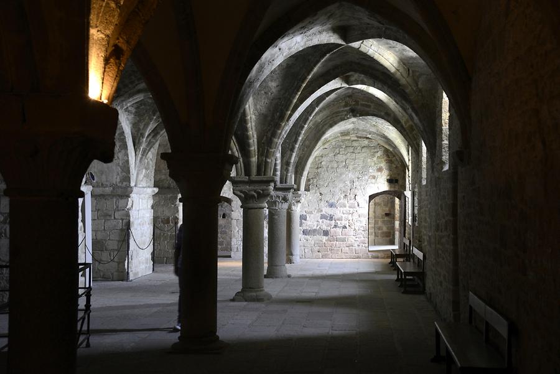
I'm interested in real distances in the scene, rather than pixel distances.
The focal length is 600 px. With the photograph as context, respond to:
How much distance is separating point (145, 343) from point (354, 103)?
9.25 metres

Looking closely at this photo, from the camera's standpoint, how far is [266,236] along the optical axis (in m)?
18.3

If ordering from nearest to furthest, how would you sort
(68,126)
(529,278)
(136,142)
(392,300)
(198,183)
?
(68,126), (529,278), (198,183), (392,300), (136,142)

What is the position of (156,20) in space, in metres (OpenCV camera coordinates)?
(-1.14, -1.54, 5.53)

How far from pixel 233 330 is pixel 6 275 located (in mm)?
4473

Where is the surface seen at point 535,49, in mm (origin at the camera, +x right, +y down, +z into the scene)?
(1516, -816, 3559)

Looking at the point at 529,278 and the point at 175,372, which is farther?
the point at 175,372

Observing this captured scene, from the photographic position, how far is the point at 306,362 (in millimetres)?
5461

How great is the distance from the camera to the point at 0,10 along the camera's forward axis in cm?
294

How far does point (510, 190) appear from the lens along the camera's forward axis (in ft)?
13.6

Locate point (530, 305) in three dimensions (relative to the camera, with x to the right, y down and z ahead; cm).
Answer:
(153, 72, 365)

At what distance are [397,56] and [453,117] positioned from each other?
259 centimetres

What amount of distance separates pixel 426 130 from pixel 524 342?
222 inches

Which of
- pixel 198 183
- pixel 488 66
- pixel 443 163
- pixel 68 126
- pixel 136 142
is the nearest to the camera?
pixel 68 126

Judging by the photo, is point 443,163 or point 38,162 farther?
point 443,163

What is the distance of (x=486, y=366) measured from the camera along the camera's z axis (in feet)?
12.7

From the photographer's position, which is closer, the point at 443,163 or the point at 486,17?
the point at 486,17

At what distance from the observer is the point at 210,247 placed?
5914mm

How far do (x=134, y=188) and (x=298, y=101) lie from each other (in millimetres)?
4178

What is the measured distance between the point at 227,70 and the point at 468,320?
332 cm

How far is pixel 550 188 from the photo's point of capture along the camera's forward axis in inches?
129

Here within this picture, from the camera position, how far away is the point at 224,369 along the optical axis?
17.1ft

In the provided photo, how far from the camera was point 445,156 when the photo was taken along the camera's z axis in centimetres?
804
